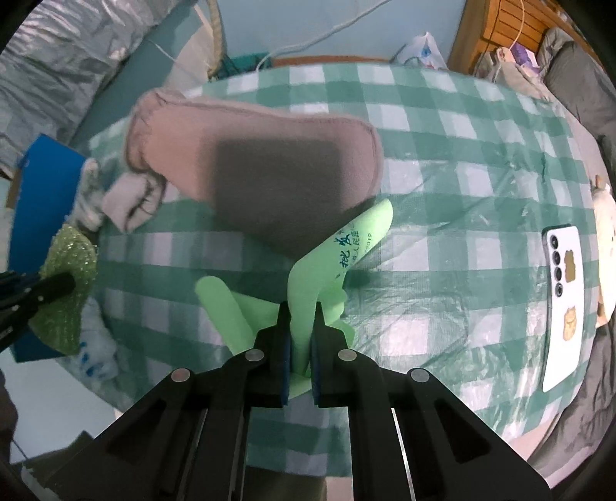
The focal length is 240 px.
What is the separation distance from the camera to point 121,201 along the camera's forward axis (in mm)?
160

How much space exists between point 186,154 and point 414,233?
0.544 feet

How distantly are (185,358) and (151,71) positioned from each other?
93.4 cm

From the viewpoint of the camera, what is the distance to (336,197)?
5.73 inches

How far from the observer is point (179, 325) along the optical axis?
17.7 cm

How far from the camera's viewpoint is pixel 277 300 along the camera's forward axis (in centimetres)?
16.5

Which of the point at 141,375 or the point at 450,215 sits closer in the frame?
the point at 450,215

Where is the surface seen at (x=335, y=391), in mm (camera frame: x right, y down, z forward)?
(11, 43, 62)

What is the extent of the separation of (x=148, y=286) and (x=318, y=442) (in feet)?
0.660

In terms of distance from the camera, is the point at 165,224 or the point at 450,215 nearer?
the point at 450,215

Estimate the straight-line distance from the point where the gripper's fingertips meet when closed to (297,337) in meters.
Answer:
0.036

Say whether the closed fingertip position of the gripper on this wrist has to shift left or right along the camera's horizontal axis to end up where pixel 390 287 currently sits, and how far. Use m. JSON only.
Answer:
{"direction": "right", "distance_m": 0.062}

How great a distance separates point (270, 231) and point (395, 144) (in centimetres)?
12.1

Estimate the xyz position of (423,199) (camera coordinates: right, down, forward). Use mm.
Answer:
(93, -37, 156)

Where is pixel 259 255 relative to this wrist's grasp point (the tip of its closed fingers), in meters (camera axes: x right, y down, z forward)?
(-0.030, -0.032, 0.043)

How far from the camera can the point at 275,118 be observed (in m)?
0.145

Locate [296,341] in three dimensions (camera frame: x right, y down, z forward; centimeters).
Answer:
(-0.1, 3.8, 9.3)

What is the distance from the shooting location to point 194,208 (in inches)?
7.46

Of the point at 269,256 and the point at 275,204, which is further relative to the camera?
the point at 269,256

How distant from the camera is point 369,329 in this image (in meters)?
0.151

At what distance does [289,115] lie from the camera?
5.85 inches

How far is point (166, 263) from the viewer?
187 millimetres

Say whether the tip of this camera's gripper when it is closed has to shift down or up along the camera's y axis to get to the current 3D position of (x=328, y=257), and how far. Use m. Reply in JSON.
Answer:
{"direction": "up", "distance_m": 0.033}

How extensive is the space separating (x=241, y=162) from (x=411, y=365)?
7.04 inches

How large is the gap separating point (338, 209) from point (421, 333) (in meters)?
0.105
